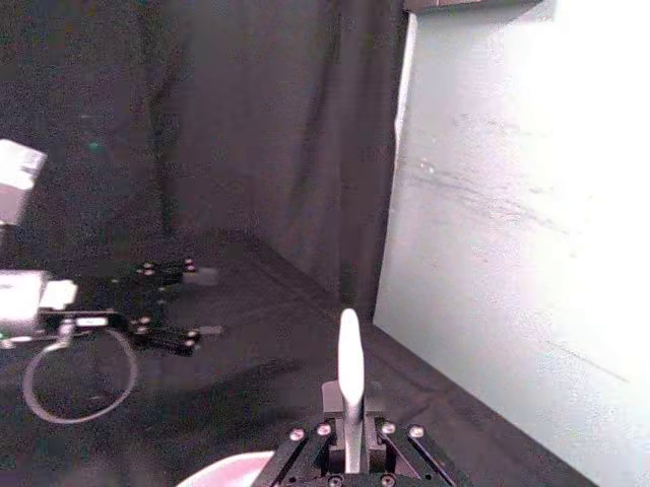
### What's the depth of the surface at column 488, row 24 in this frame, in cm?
approximately 67.8 cm

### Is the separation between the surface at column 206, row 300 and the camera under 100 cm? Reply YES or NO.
YES

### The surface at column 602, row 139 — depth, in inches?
approximately 22.5 in

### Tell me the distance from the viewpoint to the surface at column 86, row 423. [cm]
approximately 37.3 cm

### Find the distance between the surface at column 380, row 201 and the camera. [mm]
approximately 879 mm

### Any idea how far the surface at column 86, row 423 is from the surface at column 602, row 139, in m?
approximately 0.731 m

